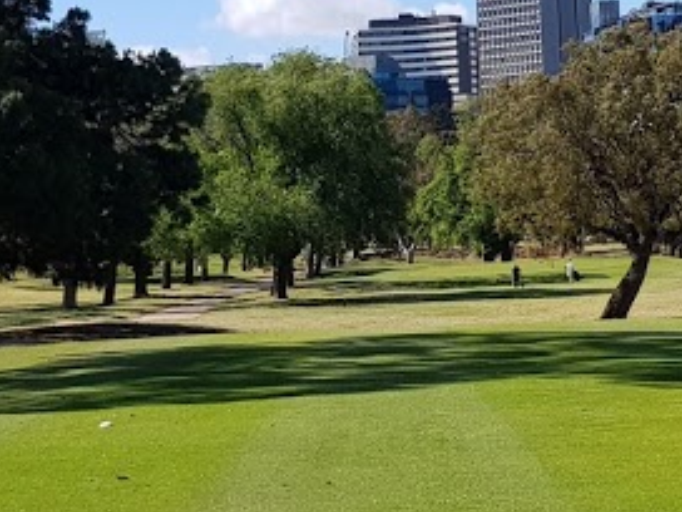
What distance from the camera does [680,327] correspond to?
37284 mm

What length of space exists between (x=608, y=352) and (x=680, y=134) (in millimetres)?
16459

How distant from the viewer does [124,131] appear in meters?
62.2

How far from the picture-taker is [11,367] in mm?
34921

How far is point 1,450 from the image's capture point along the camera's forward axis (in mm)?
17608

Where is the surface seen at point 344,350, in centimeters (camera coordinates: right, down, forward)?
(13, 196, 3378)

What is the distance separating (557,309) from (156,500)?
46.7 metres

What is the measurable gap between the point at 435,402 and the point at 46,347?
86.3ft

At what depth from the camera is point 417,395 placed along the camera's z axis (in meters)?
22.2

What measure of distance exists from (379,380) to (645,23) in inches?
1002

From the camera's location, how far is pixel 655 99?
44293mm

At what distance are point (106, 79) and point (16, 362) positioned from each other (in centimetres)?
2256

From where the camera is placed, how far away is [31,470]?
15690 mm

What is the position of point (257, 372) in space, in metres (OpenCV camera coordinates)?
(-1.42, 2.02, 28.26)

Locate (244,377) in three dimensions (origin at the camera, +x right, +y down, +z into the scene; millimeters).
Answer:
(-1587, 2038, 27319)

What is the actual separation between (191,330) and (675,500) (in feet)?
135

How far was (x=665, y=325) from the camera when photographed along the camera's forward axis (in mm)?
39510

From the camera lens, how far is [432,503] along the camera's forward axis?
12716mm
